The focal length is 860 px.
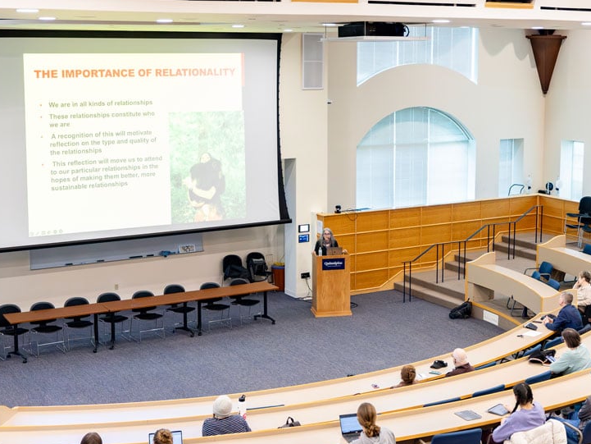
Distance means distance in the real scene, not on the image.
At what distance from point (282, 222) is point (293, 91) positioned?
7.46 ft

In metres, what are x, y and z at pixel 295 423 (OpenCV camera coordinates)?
(0.00, 1.77, 7.57)

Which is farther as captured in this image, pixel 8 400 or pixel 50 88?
pixel 50 88

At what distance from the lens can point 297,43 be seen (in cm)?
1489

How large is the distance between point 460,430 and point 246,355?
5.69 metres

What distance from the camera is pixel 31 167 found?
12828 millimetres

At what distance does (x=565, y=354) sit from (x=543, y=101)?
11.6 metres

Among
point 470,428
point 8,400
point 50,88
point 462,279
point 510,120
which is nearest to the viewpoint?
point 470,428

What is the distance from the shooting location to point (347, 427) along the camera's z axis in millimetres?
6932

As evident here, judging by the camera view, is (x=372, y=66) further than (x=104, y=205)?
Yes

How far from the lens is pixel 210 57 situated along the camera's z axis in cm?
1399

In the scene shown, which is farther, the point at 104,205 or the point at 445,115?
the point at 445,115

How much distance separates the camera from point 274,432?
6.99m

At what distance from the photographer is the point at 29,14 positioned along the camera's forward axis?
799cm

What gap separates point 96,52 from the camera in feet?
42.8

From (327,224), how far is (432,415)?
8.44 m

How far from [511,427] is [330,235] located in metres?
7.85

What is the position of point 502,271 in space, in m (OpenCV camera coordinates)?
(3.32, 0.79, 13.91)

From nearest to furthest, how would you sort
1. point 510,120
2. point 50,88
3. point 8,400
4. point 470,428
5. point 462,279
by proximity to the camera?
point 470,428 < point 8,400 < point 50,88 < point 462,279 < point 510,120

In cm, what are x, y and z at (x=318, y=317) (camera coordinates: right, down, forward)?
(38, 159, 1441)

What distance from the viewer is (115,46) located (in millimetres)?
13181

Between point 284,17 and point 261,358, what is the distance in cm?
528

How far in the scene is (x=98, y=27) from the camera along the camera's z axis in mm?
12782
